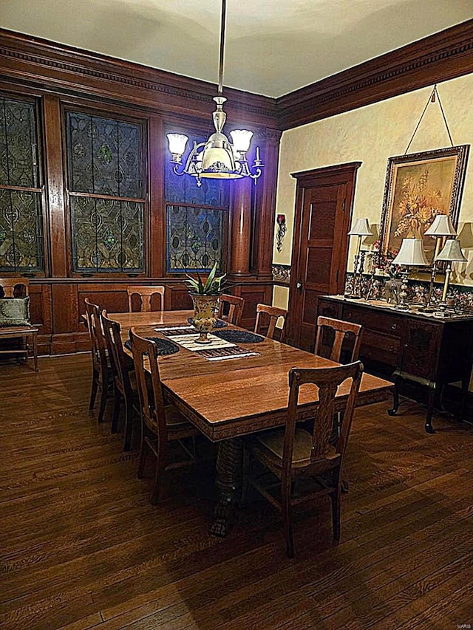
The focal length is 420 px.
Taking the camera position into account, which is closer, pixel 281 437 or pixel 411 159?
pixel 281 437

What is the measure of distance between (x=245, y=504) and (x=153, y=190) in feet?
13.8

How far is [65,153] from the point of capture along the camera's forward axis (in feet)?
16.0

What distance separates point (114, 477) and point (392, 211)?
11.9 feet

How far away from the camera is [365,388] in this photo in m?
2.26

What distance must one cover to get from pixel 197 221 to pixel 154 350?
4.08 meters

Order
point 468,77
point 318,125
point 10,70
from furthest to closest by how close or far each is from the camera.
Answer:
point 318,125 > point 10,70 > point 468,77

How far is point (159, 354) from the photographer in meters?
2.71

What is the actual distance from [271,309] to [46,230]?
2.96 metres

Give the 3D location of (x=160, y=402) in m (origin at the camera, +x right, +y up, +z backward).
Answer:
(-0.40, -0.46, -2.21)

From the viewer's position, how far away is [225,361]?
8.66ft

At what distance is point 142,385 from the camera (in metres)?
2.35

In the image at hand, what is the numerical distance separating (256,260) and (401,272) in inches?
94.1

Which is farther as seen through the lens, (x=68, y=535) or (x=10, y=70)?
(x=10, y=70)

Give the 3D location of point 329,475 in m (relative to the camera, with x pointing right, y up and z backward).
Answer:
(0.54, -0.93, -2.46)

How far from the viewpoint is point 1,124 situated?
4.58 m

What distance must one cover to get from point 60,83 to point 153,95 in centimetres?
104

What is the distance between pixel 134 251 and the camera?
5484 millimetres

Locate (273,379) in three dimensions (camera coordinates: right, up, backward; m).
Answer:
(0.20, -0.36, -2.35)

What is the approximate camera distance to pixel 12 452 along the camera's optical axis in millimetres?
2842

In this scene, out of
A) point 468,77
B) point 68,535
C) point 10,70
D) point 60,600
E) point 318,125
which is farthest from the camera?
point 318,125

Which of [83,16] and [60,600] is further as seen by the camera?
[83,16]

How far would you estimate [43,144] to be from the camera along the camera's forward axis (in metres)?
4.75
